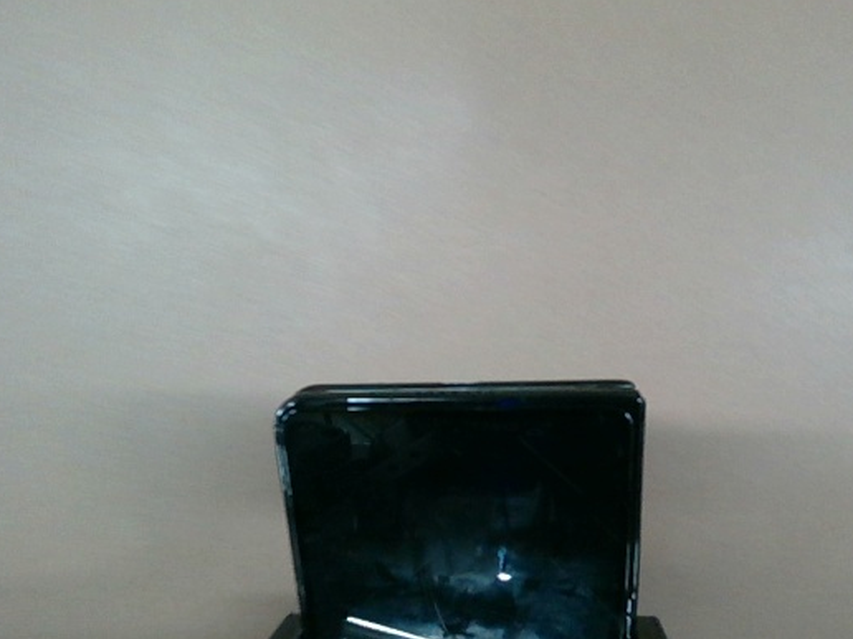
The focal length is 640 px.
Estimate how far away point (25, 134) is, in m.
0.182
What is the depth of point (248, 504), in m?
0.204
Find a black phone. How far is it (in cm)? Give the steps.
Pixel: (465, 515)
Edges: (298, 584), (635, 584)
Span in the image = 635 - 298 = 337 px
True span ≈ 6.8 cm
Distance = focal length * true span / span in the image = 640 * 6.8 / 337 = 12.9 cm
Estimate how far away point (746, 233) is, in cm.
21.9
